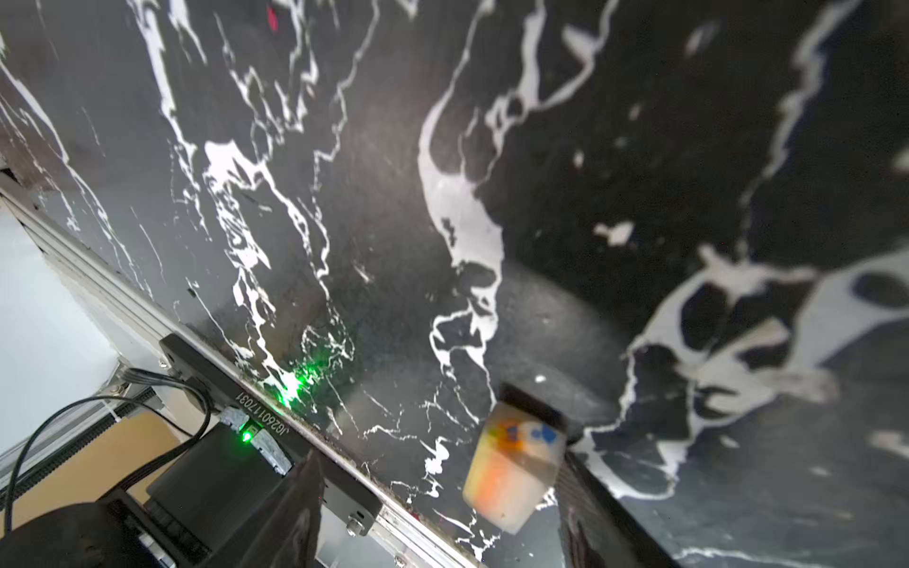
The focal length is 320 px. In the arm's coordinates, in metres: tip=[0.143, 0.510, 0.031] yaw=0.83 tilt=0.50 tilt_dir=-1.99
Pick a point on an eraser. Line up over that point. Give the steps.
Eraser: at (514, 467)
Spot straight below the gripper: (468, 419)
Gap right in the picture ≈ 0.019 m
Gap up in the picture ≈ 0.008 m (as if seen from straight overhead; perspective puts the point's pixel below the landing spot)
Picture right, in the arm's axes = (cos(yaw), sin(yaw)) = (cos(0.83), sin(0.83)) = (0.675, 0.738)
Picture up, in the arm's axes = (-sin(yaw), cos(yaw)) = (-0.738, 0.675)
Move = gap right × picture right + gap up × picture up = 0.019 × (0.675, 0.738) + 0.008 × (-0.738, 0.675) = (0.007, 0.019) m
New position = tip + move = (0.143, 0.510) + (0.007, 0.019) = (0.150, 0.529) m
Distance to move = √(0.007² + 0.019²) = 0.02025 m
Lined up before moving (within 0.02 m)? 0.02025 ≥ 0.02, so no
